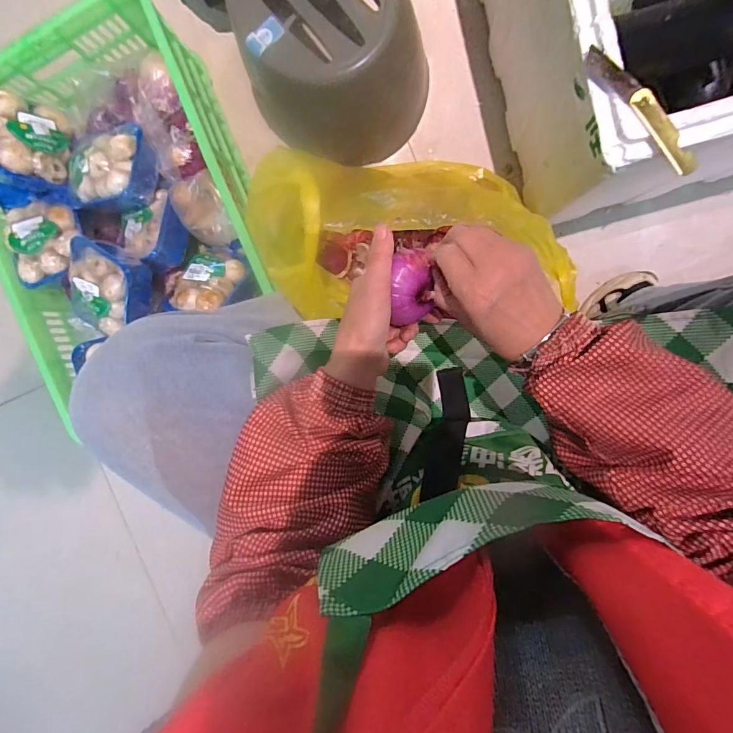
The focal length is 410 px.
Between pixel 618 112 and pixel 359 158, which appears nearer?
pixel 618 112

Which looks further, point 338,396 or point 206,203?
point 206,203

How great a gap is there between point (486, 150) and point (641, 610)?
709 mm

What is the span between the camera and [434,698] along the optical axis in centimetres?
13.1

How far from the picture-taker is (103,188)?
0.612 metres

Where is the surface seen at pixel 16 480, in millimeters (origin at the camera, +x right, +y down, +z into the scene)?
(-754, 246, 883)

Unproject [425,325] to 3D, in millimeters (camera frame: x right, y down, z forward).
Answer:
(71, -49, 493)

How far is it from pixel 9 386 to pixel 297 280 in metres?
0.832

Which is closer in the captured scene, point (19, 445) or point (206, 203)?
point (206, 203)

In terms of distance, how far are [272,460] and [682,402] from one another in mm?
306

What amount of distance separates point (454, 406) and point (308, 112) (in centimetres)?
46.4

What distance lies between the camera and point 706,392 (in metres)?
0.289

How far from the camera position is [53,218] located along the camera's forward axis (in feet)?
2.114

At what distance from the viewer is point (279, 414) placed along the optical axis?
341 millimetres

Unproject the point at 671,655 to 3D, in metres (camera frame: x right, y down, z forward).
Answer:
(0.102, 0.097, 0.138)

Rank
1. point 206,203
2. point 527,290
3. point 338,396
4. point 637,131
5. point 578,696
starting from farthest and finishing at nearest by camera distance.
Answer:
point 206,203 → point 637,131 → point 338,396 → point 527,290 → point 578,696

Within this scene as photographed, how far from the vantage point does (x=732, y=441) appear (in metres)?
0.275

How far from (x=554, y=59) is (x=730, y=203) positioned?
44.0cm

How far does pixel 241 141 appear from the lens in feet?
2.902

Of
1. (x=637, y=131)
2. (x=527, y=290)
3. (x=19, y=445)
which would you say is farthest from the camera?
(x=19, y=445)

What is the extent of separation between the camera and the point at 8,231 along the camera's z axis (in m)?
0.634

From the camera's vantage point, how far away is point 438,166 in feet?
2.112

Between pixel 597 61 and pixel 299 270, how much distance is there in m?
0.340
